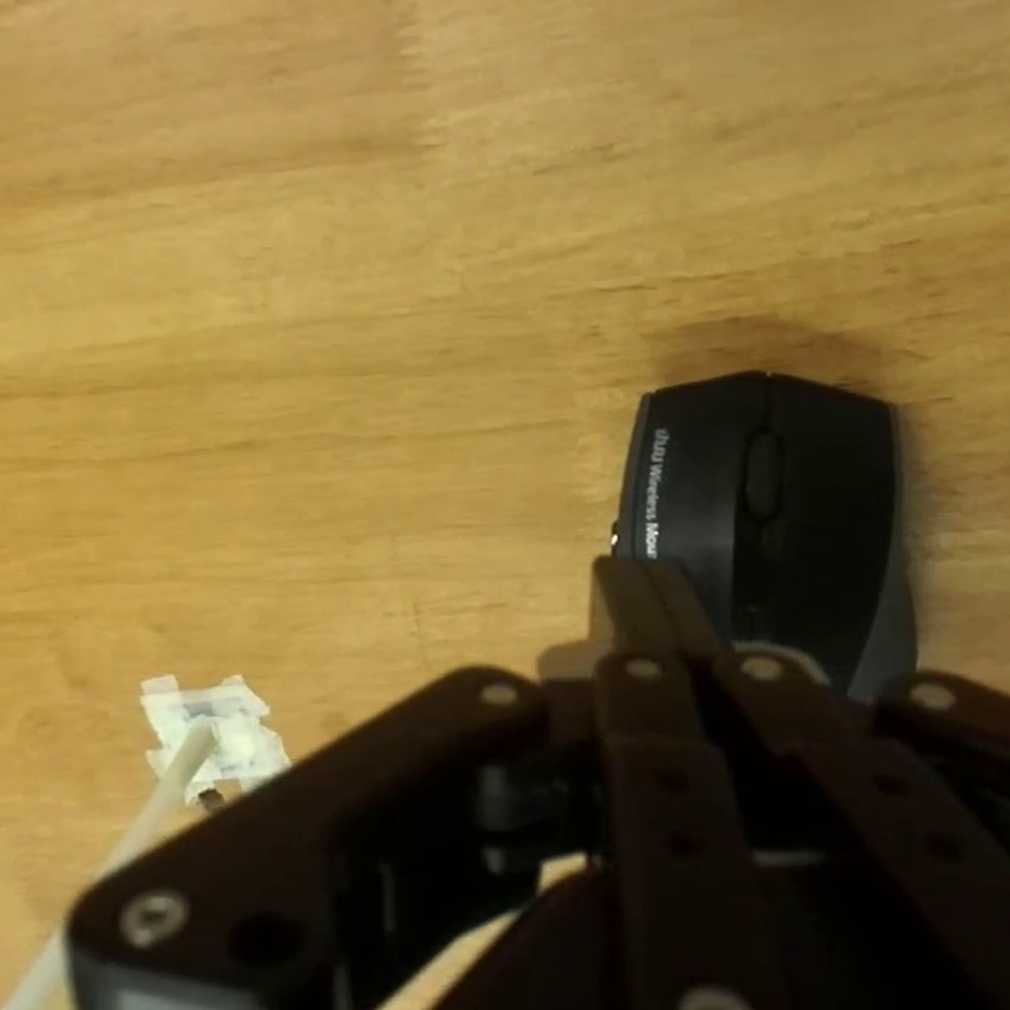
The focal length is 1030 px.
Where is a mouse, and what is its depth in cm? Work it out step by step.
Position in the image: (817, 477)
Edges: (621, 497), (910, 555)
Apparent span = √((910 − 621)² + (555 − 497)²) = 295 px
True span ≈ 6.6 cm
Depth = focal length × true span / apparent span = 1030 × 6.6 / 295 = 23.0 cm
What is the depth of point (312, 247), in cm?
25.3
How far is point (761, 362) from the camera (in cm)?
23.4
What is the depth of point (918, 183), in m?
0.213
